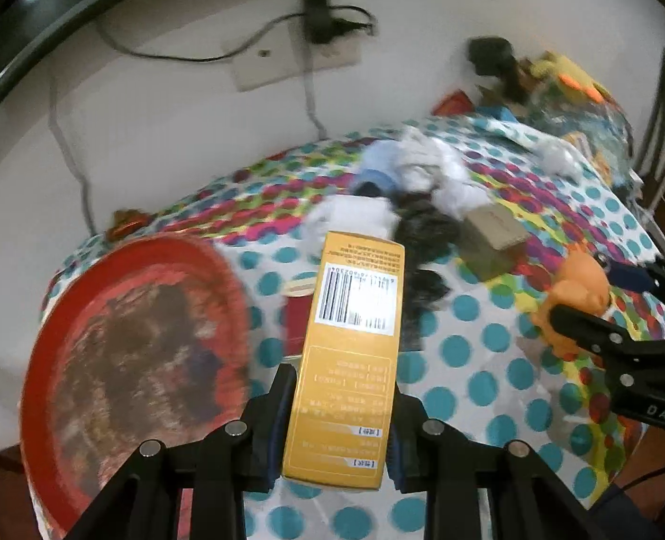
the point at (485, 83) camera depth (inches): 16.5
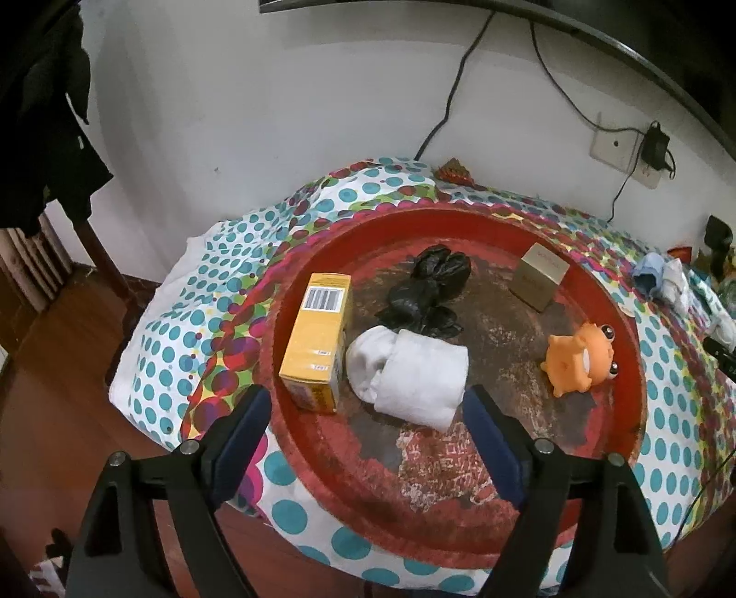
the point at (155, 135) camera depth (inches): 18.1
